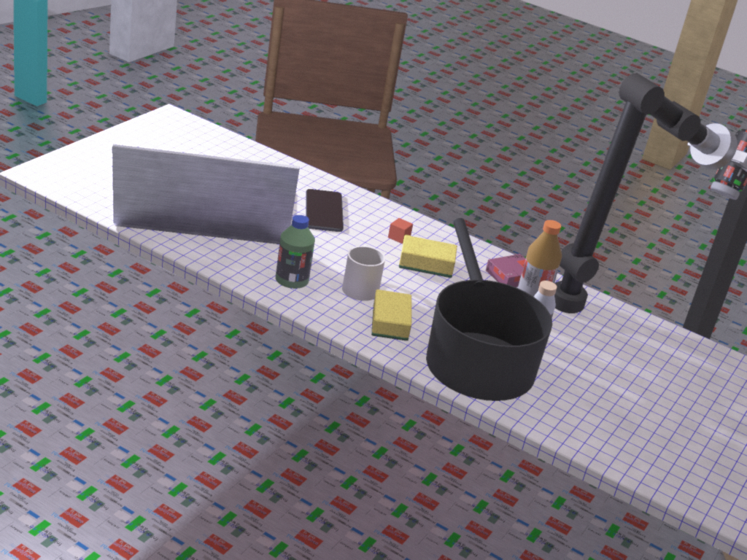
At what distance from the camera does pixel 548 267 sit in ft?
6.938

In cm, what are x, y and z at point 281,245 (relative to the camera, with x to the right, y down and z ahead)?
(-16.6, -6.3, 211.7)

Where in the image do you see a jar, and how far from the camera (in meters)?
(732, 173), 2.267 meters

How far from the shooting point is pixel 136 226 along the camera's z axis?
7.338 ft

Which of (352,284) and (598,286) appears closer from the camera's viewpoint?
(352,284)

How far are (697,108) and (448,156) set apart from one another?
1119mm

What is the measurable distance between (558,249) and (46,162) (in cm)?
106.7

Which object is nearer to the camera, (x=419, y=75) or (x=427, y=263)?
(x=427, y=263)

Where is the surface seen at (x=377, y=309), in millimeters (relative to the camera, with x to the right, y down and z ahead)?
(7, 52, 2068)

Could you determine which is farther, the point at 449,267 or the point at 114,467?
the point at 114,467

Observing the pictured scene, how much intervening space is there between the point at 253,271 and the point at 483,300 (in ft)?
1.427

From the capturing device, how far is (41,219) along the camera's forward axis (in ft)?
12.836

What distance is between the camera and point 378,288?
215.6 cm

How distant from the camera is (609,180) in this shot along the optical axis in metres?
2.096

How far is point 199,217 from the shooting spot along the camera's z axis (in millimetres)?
2215

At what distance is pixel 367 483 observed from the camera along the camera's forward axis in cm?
305.9

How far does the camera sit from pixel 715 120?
5614 millimetres

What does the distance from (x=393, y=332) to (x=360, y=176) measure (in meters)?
1.528

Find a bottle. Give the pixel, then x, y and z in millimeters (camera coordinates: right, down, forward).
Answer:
(295, 254), at (-141, -47, 2109)
